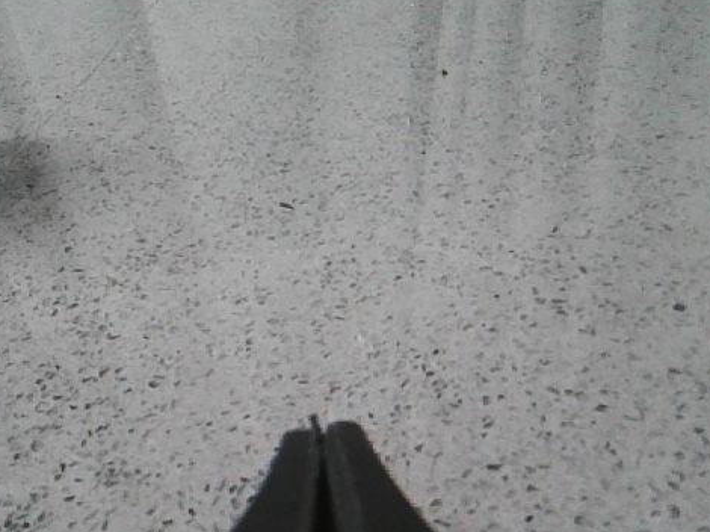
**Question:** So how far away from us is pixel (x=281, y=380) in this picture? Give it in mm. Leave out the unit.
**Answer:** 190

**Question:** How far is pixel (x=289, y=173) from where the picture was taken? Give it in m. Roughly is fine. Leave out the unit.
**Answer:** 0.28

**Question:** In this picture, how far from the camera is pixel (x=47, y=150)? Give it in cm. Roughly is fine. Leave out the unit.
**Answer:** 31

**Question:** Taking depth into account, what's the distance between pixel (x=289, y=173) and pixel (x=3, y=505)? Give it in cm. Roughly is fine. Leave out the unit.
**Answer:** 15

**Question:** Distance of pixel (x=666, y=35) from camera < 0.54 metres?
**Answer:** Yes

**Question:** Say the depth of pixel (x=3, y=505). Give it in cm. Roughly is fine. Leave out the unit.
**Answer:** 16

